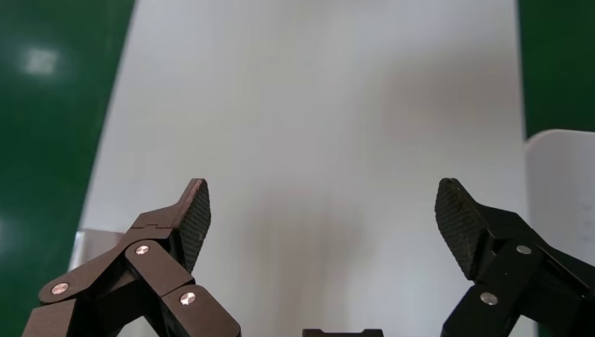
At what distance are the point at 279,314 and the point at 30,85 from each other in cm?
47.9

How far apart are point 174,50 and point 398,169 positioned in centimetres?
37.1

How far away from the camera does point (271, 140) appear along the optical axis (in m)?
0.502

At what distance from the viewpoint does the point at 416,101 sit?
20.72 inches

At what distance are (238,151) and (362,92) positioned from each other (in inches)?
7.85

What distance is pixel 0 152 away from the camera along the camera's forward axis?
1.587 feet

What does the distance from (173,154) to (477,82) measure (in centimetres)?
45.7

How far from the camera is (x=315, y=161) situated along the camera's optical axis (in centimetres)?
49.7

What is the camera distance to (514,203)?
0.489 m

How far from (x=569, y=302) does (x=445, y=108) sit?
0.470 metres

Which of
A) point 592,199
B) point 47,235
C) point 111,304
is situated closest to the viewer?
point 111,304

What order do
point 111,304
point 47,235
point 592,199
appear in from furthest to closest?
point 592,199
point 47,235
point 111,304

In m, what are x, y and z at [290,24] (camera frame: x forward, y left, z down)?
(0.551, 0.011, -0.223)

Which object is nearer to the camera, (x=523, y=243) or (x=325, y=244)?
(x=523, y=243)

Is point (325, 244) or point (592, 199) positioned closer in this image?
point (325, 244)

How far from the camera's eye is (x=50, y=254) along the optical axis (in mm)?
454

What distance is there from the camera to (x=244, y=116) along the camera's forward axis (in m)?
0.510

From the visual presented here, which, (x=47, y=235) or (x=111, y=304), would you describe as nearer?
(x=111, y=304)

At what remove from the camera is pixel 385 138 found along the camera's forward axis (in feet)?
1.672

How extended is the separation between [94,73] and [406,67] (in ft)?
1.515

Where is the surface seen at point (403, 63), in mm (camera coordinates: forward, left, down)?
(541, -160, -159)

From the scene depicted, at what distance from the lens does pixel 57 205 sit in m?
0.469

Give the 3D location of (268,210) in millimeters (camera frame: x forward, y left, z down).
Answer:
(478, 39, 56)
